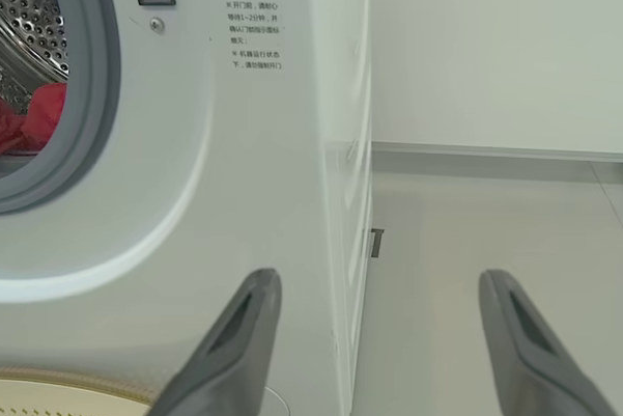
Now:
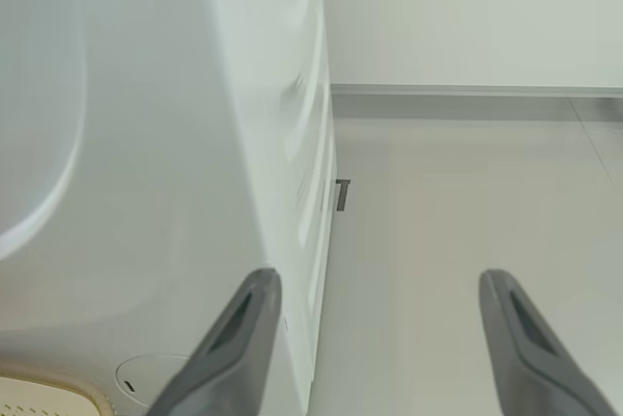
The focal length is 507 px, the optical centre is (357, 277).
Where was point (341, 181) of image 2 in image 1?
[376, 230]
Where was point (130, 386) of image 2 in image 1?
hidden
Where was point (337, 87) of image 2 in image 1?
[377, 145]
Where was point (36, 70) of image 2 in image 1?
[164, 131]
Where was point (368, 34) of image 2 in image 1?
[406, 98]
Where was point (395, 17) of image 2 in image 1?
[432, 84]
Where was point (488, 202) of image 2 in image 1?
[513, 254]
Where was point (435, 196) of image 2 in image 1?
[464, 247]
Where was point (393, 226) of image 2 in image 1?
[424, 273]
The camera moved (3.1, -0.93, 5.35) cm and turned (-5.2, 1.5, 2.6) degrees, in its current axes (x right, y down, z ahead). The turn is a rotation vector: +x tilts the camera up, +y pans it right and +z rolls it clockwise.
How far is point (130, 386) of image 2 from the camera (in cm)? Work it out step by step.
In image 1: hidden, so can't triangulate
Estimated depth ≈ 45.7 cm
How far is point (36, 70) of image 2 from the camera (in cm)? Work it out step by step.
In image 1: (164, 131)
Lens distortion: small
Without the rotation = (164, 131) rotated by (5.2, -1.5, -2.6) degrees = (135, 88)
Shift in x = 135 - 36 = 99 px
Pixels from centre = 135 - 357 = -222 px
Depth = (focal length × move right - pixels from centre × move ahead) / shift = (507 × 3.1 - (-222) × 5.35) / 99 = (1571.7 - (-1187.7)) / 99 = 2759.4 / 99 = 27.9 cm
